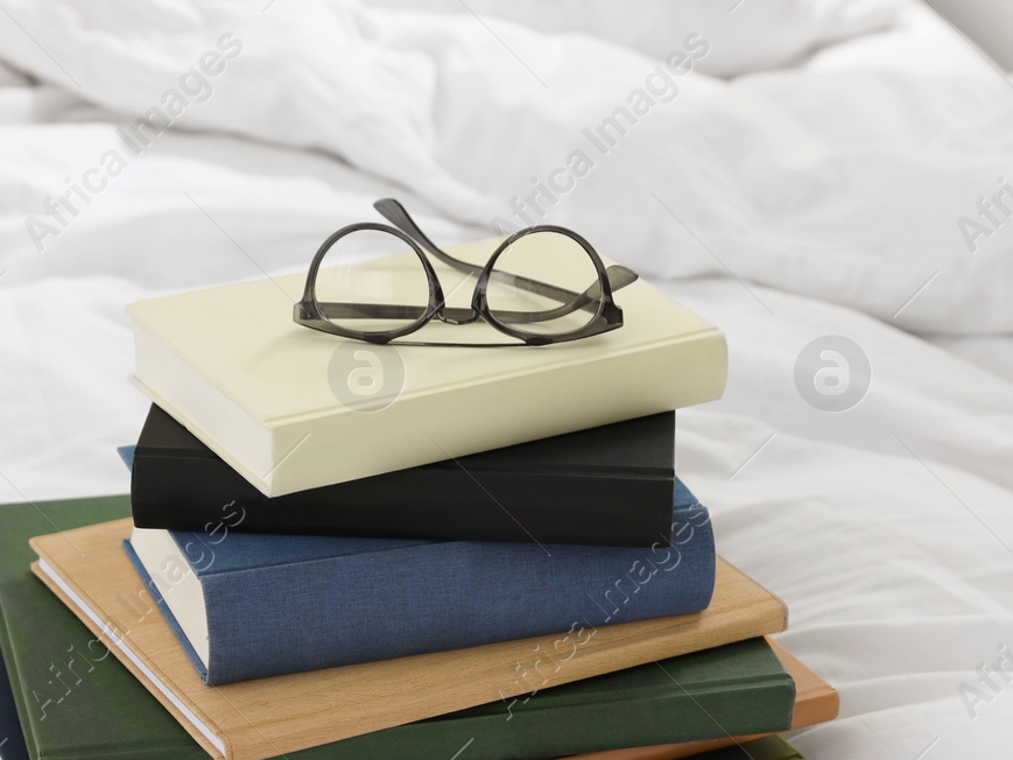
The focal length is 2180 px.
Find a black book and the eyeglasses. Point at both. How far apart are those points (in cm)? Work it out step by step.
Black book: pixel (429, 495), depth ≈ 85.4 cm
Eyeglasses: pixel (500, 294), depth ≈ 94.0 cm
Offset across the image ≈ 9.4 cm
Depth offset = 94.0 - 85.4 = 8.6 cm
Total distance = √(offset across the image² + depth offset²) = √(9.4² + 8.6²) = 12.7 cm
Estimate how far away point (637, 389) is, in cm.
89.9
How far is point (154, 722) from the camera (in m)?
0.84
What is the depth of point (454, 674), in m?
0.86
